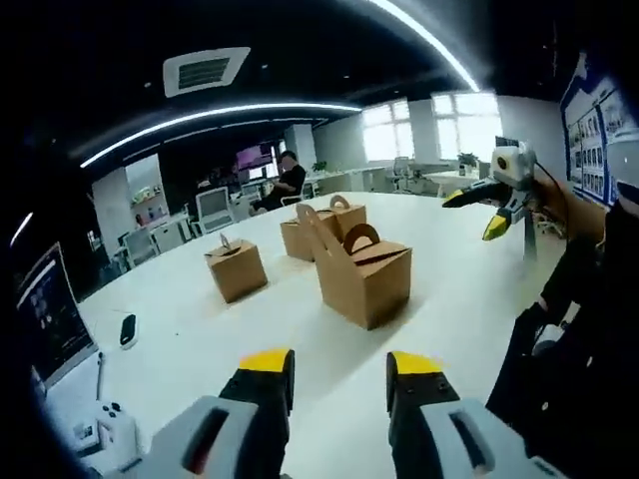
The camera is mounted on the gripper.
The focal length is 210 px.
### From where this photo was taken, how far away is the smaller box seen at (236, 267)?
353 mm

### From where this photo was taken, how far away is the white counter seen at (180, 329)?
289 mm

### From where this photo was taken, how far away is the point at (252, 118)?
4038 mm

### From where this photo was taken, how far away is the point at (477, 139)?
3139 mm

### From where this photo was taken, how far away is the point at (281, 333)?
274 mm

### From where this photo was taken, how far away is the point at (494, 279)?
295 mm

